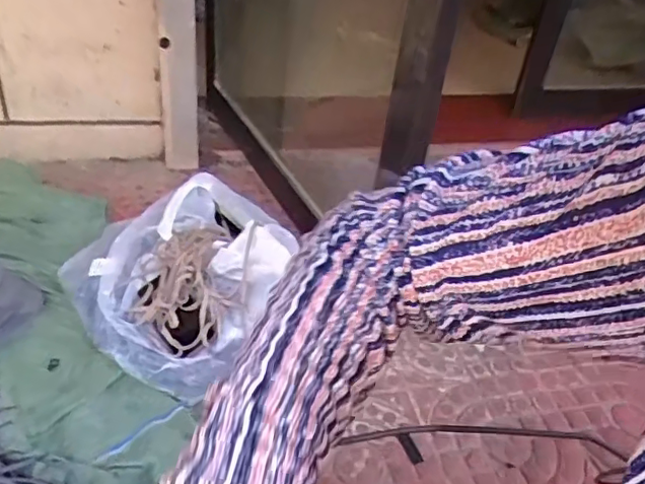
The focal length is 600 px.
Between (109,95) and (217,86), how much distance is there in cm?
33.3

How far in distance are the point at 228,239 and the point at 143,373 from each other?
28.8cm

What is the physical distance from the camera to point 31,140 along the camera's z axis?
1440mm

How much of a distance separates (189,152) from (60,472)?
950 mm

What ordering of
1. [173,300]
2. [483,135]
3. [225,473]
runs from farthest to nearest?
[483,135]
[173,300]
[225,473]

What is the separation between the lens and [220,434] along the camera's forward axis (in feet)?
0.85

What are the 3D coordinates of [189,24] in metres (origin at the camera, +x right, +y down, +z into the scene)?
(-0.297, -0.483, 1.347)

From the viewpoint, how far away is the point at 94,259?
113.8 cm

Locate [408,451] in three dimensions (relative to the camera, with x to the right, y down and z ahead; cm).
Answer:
(13.8, 33.6, 96.8)

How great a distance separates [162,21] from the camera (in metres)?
1.31

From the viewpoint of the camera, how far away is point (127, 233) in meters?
1.19

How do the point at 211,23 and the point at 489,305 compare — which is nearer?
the point at 489,305

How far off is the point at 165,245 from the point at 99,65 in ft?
1.85

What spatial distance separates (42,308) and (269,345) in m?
0.98

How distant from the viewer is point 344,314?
288 millimetres

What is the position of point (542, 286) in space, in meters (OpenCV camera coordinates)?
(0.091, 0.019, 0.250)

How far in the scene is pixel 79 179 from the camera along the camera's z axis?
149.9 cm

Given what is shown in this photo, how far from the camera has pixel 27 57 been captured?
1368mm

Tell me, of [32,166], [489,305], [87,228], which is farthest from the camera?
[32,166]

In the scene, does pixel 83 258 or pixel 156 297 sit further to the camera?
pixel 83 258

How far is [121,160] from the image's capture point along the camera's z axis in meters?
1.52

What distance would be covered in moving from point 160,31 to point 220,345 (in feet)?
2.42

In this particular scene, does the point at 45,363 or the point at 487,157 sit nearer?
the point at 487,157
